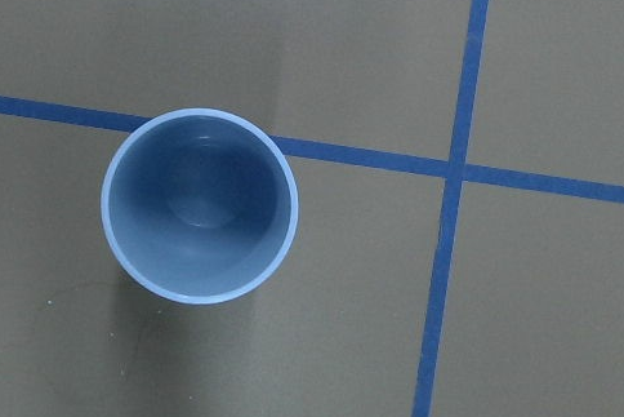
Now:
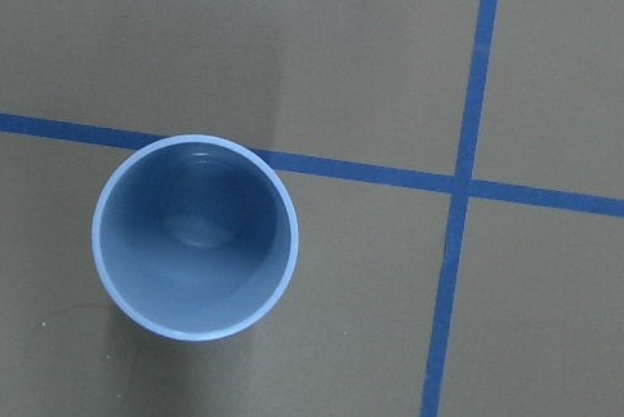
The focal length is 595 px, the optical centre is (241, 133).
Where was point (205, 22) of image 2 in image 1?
[208, 11]
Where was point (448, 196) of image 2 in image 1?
[442, 181]
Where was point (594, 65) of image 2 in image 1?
[583, 54]
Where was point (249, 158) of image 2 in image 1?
[252, 131]
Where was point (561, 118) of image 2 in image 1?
[551, 105]
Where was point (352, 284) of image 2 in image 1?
[349, 265]
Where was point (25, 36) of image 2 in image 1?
[34, 24]
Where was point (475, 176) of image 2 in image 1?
[468, 161]
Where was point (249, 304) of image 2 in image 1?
[250, 272]
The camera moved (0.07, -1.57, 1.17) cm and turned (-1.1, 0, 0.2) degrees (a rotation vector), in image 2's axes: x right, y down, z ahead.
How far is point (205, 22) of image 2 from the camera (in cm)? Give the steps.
In image 1: (208, 11)
Lens distortion: small
With the camera's turn undone = (208, 11) rotated by (1.1, 0, -0.2) degrees = (207, -1)
Parallax in y = -1 - 22 = -23 px
Pixels from centre = -1 - 133 = -134 px
Depth = (focal length × move down - pixels from centre × move ahead) / parallax = (595 × (-1.57) - (-134) × 1.17) / (-23) = (-934.15 - (-156.78)) / (-23) = -777.37 / (-23) = 33.8 cm
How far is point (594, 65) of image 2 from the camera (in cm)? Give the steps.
In image 1: (583, 54)
Lens distortion: small
With the camera's turn undone = (583, 54) rotated by (1.1, 0, -0.2) degrees = (584, 41)
Parallax in y = 41 - 65 = -24 px
Pixels from centre = 41 - 133 = -92 px
Depth = (focal length × move down - pixels from centre × move ahead) / parallax = (595 × (-1.57) - (-92) × 1.17) / (-24) = (-934.15 - (-107.64)) / (-24) = -826.51 / (-24) = 34.4 cm
